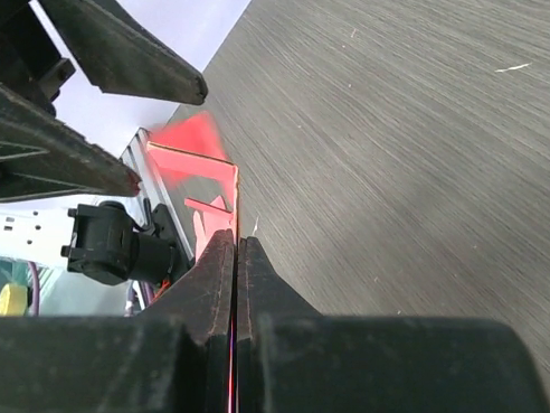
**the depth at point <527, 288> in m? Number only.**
0.305

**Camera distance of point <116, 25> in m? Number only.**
0.182

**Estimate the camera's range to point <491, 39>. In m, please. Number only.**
0.370

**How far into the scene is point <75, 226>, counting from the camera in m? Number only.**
0.482

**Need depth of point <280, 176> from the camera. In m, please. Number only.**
0.501

